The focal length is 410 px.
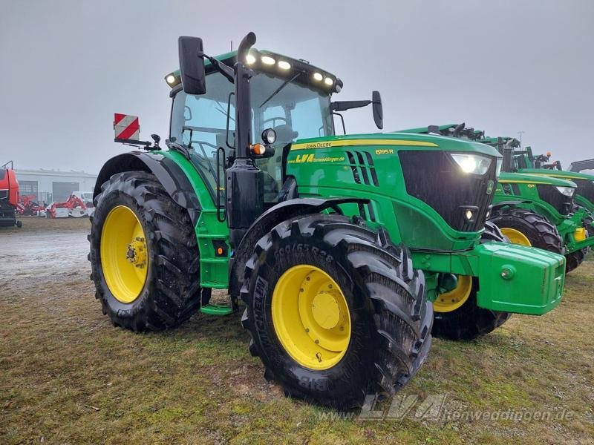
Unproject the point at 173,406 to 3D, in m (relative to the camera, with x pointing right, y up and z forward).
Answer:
(-0.74, -1.11, 2.47)

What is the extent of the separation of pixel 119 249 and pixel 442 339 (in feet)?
10.8

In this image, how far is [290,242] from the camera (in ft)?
8.36

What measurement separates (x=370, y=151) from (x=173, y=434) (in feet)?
6.97

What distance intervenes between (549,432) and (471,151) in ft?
5.53

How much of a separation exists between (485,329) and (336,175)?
185cm

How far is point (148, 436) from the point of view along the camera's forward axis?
2.17m

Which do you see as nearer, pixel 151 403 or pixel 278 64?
pixel 151 403

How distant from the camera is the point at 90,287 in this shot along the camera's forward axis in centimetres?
575

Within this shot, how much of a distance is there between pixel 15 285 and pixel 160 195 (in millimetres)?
3666

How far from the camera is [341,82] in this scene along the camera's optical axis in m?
4.19

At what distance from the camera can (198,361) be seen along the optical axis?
3.13 m

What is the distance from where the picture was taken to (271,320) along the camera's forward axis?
263 cm

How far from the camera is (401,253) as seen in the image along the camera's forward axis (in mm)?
2455

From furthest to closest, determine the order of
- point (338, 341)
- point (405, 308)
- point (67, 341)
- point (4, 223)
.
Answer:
point (4, 223)
point (67, 341)
point (338, 341)
point (405, 308)

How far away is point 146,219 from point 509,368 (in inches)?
123

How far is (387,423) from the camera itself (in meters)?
2.28

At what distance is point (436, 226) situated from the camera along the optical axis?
8.84 feet

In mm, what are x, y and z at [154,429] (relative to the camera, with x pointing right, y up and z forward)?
(-774, -1130, 2230)

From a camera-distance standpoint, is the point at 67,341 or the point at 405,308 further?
the point at 67,341

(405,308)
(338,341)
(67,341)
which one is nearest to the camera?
(405,308)

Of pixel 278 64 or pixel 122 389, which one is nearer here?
pixel 122 389

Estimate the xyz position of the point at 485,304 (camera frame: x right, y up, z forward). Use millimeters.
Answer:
(1203, -525, 2619)
